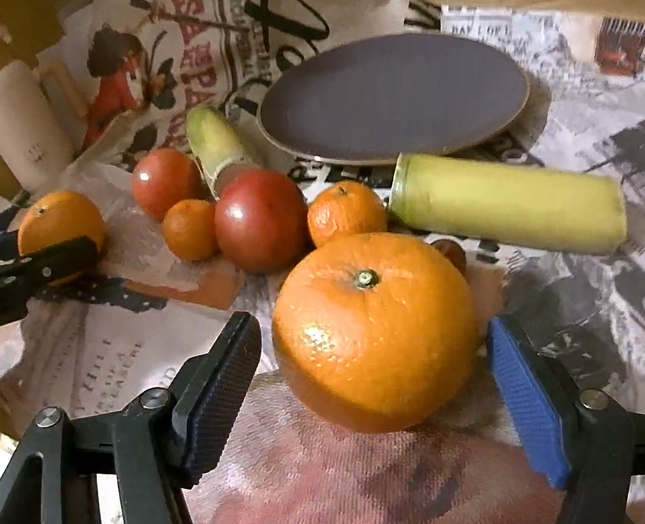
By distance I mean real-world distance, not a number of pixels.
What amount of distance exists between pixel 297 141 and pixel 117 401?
0.180 m

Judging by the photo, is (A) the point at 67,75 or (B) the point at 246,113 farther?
(A) the point at 67,75

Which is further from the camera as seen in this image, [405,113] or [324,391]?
[405,113]

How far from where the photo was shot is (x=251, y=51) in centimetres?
33.8

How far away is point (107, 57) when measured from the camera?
1.153 feet

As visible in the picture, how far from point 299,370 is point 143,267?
14.9 centimetres

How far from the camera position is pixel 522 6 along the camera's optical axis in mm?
292

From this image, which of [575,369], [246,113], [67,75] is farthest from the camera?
[67,75]

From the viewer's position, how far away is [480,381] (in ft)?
0.415

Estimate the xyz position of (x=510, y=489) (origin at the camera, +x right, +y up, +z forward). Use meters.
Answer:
(0.054, -0.071, 0.096)

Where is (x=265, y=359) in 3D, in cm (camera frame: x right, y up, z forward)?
(-2.4, -4.0, 15.8)

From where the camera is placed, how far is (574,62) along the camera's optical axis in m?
0.272

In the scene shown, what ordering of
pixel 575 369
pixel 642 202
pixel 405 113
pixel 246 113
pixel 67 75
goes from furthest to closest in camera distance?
pixel 67 75 → pixel 246 113 → pixel 405 113 → pixel 642 202 → pixel 575 369

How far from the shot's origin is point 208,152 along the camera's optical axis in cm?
22.7

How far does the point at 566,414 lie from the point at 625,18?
0.404m

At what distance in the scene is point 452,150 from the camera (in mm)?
190

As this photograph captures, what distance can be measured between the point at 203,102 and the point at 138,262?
21.3 centimetres

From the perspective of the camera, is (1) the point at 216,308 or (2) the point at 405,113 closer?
(1) the point at 216,308

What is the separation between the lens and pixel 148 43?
0.347 metres

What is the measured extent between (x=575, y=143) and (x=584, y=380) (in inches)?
6.14

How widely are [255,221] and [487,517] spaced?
5.64 inches

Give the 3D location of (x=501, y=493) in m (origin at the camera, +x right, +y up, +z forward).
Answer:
(0.051, -0.072, 0.096)

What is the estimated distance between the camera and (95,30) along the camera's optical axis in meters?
0.336
